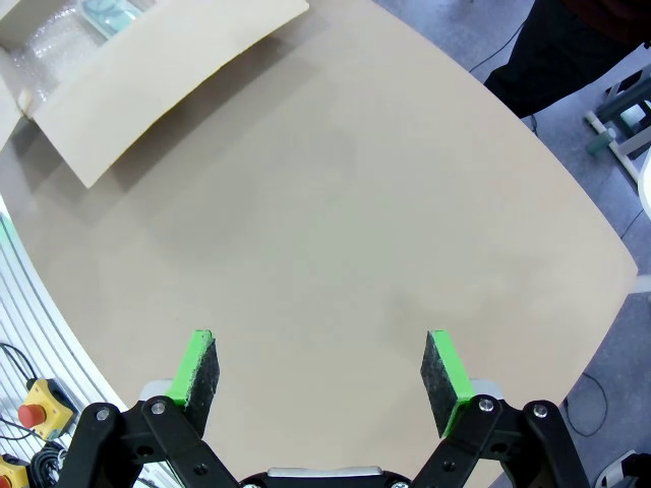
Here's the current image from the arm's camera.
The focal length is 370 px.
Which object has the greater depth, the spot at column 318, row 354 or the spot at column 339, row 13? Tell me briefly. It would be the spot at column 339, row 13.
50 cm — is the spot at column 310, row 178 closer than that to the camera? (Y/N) Y
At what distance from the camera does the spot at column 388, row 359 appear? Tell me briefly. Depth: 36.9 cm.
